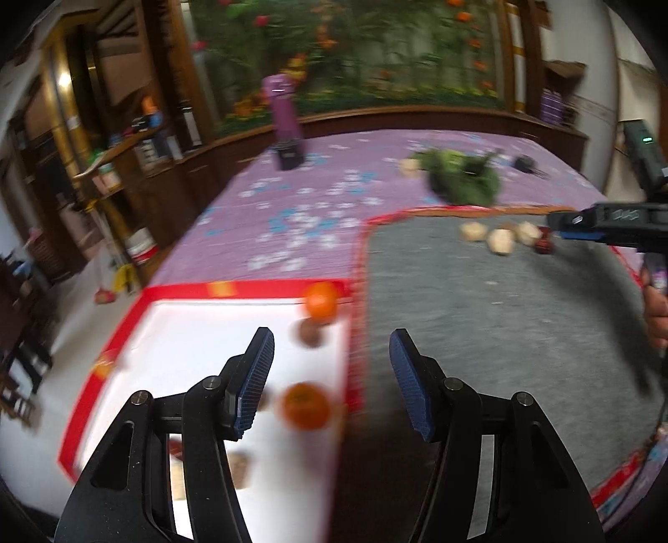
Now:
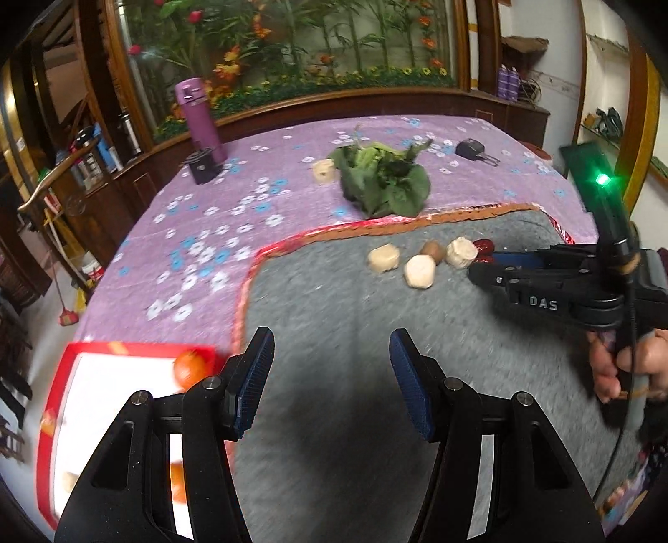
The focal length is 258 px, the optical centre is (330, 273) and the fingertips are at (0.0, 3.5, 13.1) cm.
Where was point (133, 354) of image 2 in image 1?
[241, 296]
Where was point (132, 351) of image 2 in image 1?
[243, 291]
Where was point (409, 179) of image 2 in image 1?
[486, 179]
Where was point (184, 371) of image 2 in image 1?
[322, 299]
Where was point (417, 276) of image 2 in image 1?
[500, 244]
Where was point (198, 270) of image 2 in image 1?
[303, 233]
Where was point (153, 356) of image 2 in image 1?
[269, 297]
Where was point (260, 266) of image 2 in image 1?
[372, 230]
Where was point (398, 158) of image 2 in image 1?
[478, 162]
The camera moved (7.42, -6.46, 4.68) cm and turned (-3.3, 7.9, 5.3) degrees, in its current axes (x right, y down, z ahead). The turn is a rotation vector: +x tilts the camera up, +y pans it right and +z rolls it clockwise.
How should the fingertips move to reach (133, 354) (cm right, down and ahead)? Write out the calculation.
In image 1: (241, 296)
Lens distortion: too large to triangulate
Depth by eye ≈ 19.7 cm
Right of the camera ≈ -20.3 cm
Down from the camera ≈ 8.4 cm
From the fingertips = (right, down, depth) − fingertips = (-20.3, 8.4, 19.7) − (0.0, 3.5, 13.1) = (-20.3, 4.9, 6.6) cm
Is that point where the fingertips would close? no
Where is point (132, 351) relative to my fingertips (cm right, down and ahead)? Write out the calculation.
In image 1: (243, 291)
Lens distortion: too large to triangulate
Depth by eye ≈ 19.3 cm
Right of the camera ≈ -19.9 cm
Down from the camera ≈ 7.8 cm
From the fingertips = (right, down, depth) − fingertips = (-19.9, 7.8, 19.3) − (0.0, 3.5, 13.1) = (-19.9, 4.3, 6.2) cm
Is that point where the fingertips would close? no
